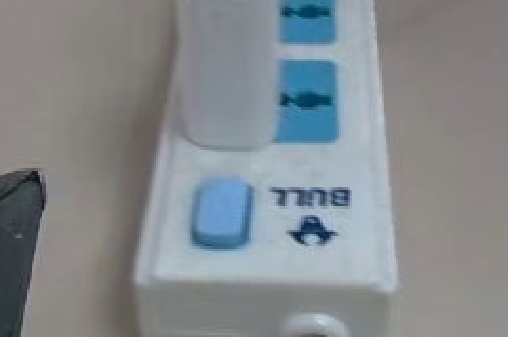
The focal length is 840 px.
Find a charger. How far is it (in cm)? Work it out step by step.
Location: (224, 26)
Endpoints: (177, 26), (279, 29)
Size in pixels = sqrt((279 - 177)^2 + (29 - 26)^2) = 102 px
Actual size: about 2.2 cm
Distance = focal length * actual size / size in pixels = 840 * 2.2 / 102 = 18.1 cm
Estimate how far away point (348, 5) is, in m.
0.247
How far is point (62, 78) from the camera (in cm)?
28.8
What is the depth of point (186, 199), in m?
0.197
